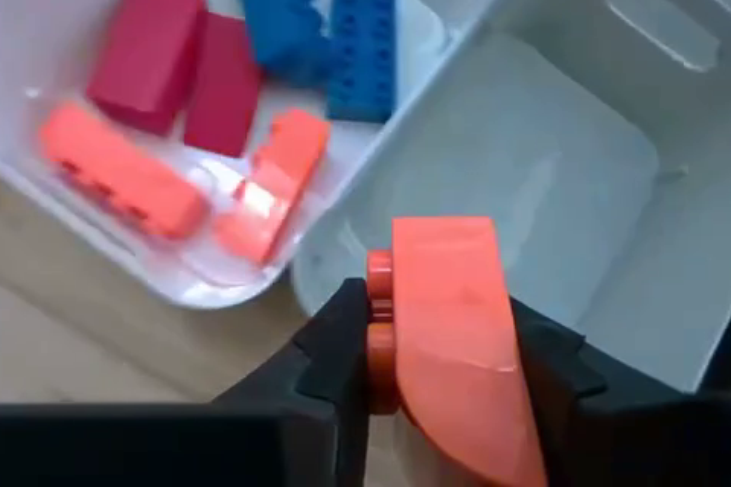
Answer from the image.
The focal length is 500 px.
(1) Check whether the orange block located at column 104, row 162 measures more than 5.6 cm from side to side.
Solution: no
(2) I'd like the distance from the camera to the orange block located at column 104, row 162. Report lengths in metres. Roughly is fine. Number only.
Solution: 0.19
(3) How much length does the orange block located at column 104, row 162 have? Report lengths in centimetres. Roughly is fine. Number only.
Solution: 7
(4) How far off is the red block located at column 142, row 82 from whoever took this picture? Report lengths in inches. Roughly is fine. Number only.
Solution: 8
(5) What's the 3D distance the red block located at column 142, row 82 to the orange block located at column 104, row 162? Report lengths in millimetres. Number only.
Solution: 37
